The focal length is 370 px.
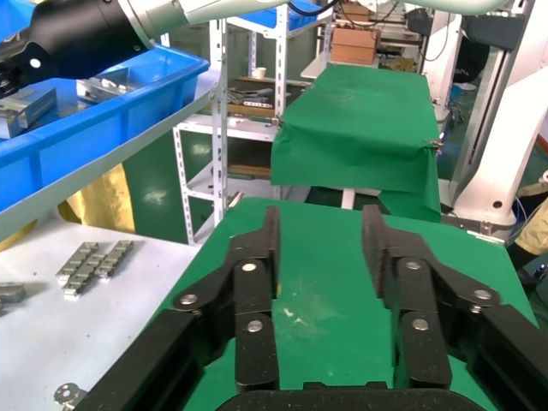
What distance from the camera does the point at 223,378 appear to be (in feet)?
1.307

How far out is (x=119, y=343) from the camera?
547mm

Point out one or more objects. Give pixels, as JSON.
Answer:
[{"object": "green table", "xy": [318, 291]}]

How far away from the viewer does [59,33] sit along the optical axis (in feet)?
1.091

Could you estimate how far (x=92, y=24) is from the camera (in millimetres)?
336

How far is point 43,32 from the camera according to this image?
33.1 centimetres

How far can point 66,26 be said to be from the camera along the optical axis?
332 mm

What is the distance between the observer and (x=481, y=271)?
22.89 inches
